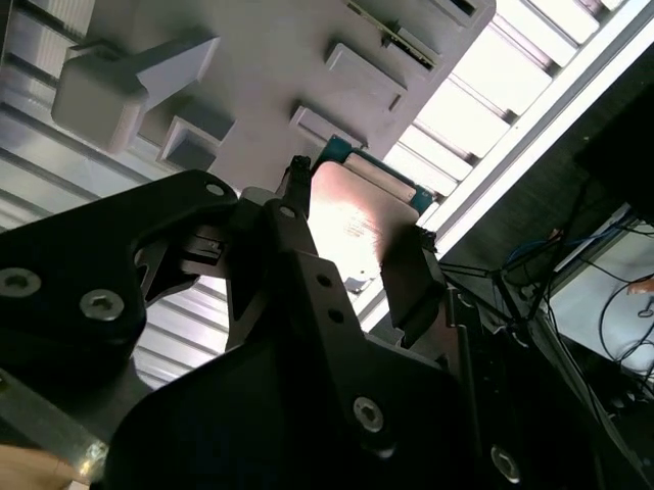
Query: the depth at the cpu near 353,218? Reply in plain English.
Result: The estimated depth of the cpu near 353,218 from the camera is 147 millimetres.
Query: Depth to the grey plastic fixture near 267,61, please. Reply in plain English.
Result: The estimated depth of the grey plastic fixture near 267,61 from the camera is 274 millimetres.
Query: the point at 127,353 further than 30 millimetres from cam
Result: yes
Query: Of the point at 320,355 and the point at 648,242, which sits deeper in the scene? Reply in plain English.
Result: Between the point at 320,355 and the point at 648,242, the greater distance from the camera belongs to the point at 648,242.
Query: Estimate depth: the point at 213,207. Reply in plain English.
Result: The point at 213,207 sits 101 millimetres from the camera.
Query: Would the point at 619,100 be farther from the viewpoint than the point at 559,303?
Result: no
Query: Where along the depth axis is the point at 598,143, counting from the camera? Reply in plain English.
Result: The point at 598,143 sits 1139 millimetres from the camera.
